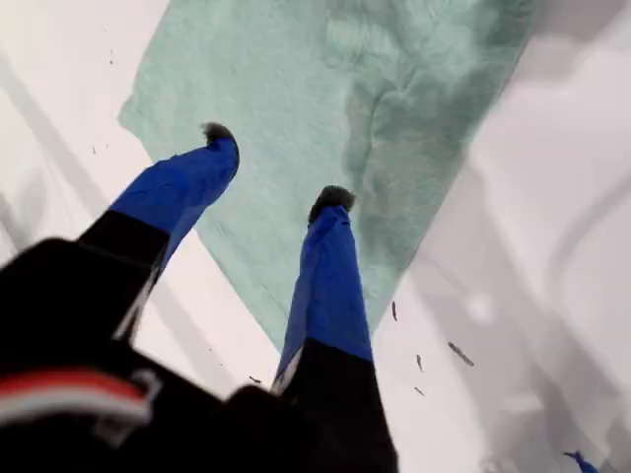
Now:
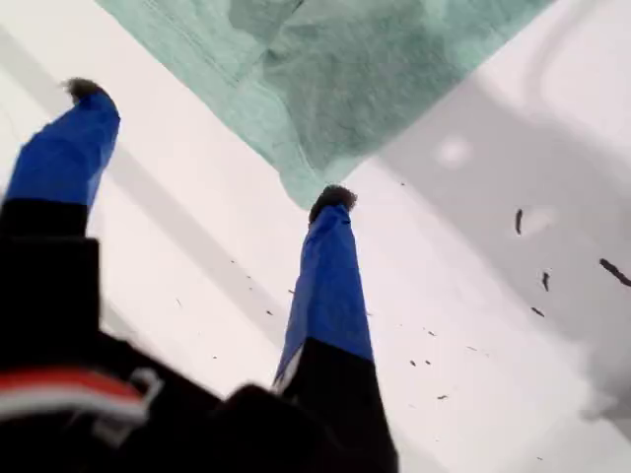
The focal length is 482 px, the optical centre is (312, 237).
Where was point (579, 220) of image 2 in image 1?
[432, 313]
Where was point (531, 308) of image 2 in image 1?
[413, 386]
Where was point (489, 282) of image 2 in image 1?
[384, 363]
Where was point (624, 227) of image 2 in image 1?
[459, 319]
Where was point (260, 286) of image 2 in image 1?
[229, 372]
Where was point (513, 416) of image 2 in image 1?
out of view
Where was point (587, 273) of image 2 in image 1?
[443, 355]
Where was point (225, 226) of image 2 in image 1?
[209, 318]
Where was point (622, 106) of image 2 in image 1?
[443, 237]
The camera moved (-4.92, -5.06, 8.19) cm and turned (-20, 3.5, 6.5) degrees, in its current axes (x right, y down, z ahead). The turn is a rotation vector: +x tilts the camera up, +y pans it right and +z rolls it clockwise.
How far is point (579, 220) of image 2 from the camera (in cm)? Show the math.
Same point in image 1: (432, 313)
Lens distortion: small
Without the rotation = (432, 313) rotated by (20, -3.5, -6.5) degrees = (400, 131)
Shift in x = 400 - 579 = -179 px
Pixels from centre = 400 - 312 = 88 px
Depth = (focal length * move right - pixels from centre * move ahead) / shift = (482 * (-4.92) - 88 * 8.19) / (-179) = (-2371.44 - 720.72) / (-179) = -3092.16 / (-179) = 17.3 cm
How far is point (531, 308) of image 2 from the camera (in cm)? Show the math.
Same point in image 1: (413, 386)
Lens distortion: small
Without the rotation = (413, 386) rotated by (20, -3.5, -6.5) degrees = (385, 203)
Shift in x = 385 - 531 = -146 px
Pixels from centre = 385 - 312 = 73 px
Depth = (focal length * move right - pixels from centre * move ahead) / shift = (482 * (-4.92) - 73 * 8.19) / (-146) = (-2371.44 - 597.87) / (-146) = -2969.31 / (-146) = 20.3 cm
